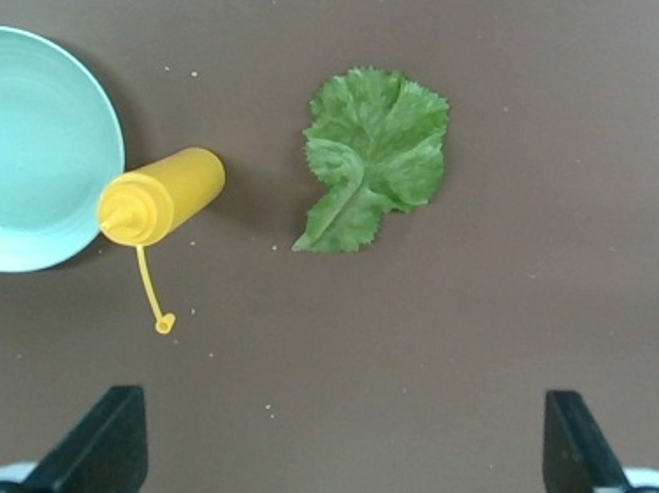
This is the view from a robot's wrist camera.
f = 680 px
For someone standing behind the camera and facing the same way, is the yellow squeeze bottle at (148, 200) to their right or left of the green lettuce leaf? left
If the image gets a direction arrow showing which way the gripper must move to reach the yellow squeeze bottle at (148, 200), does it point left or right? left
